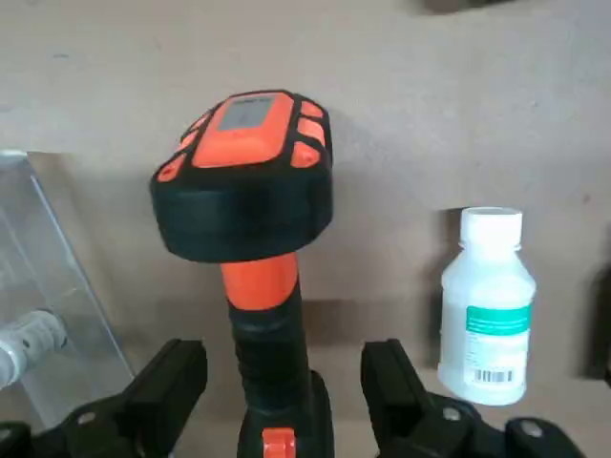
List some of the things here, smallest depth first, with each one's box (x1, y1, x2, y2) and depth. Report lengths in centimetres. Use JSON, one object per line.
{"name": "orange and black handheld device", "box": [151, 91, 334, 458], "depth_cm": 12.1}
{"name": "white plastic bottle", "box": [438, 207, 537, 406], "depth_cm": 18.2}
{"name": "white plastic bottle", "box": [0, 310, 67, 389], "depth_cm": 20.8}
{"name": "clear plastic container", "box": [0, 151, 132, 430], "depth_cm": 23.0}

